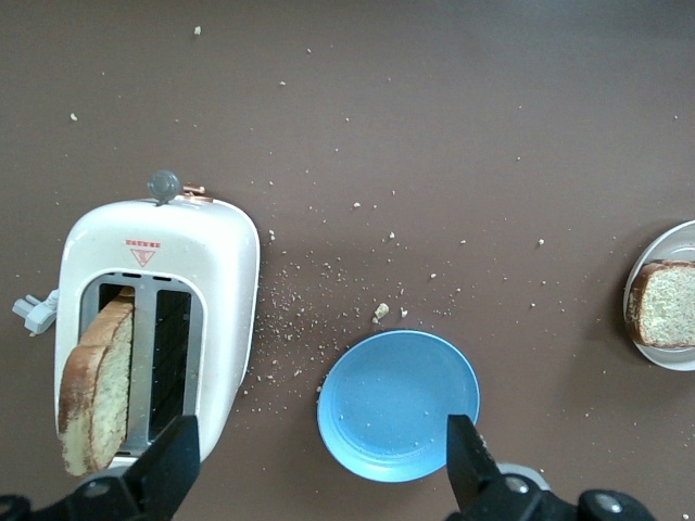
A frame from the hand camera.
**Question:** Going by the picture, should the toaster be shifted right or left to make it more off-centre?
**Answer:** left

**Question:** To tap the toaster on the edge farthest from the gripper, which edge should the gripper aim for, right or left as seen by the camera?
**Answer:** left

